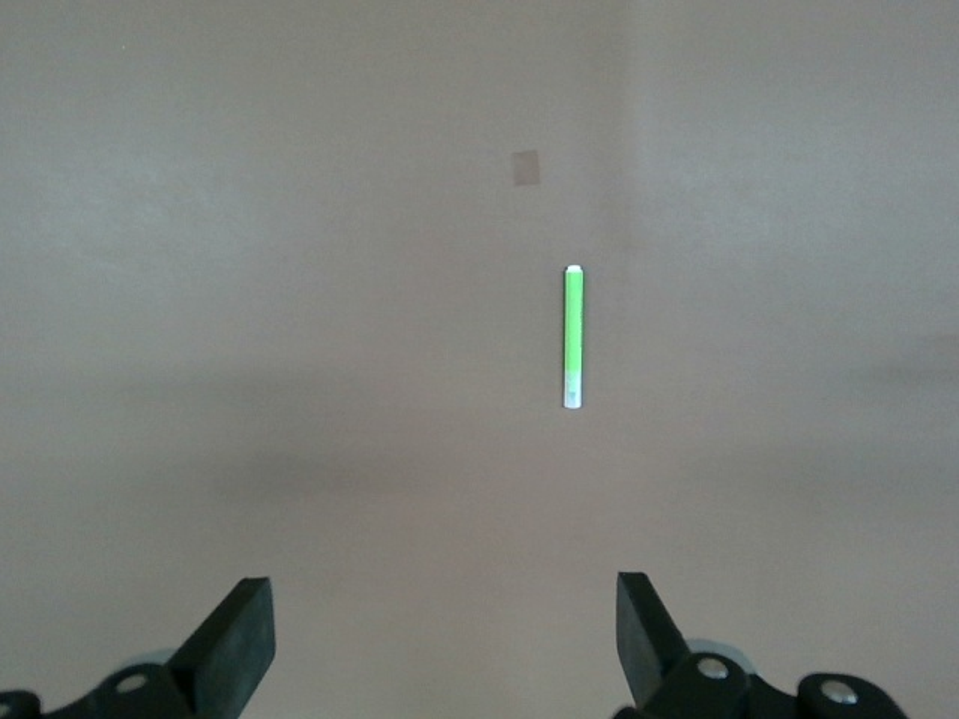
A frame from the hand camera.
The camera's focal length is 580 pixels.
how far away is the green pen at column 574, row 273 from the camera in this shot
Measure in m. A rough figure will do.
about 0.53 m
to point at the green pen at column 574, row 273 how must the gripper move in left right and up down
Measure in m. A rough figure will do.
right 0.09 m; up 0.11 m
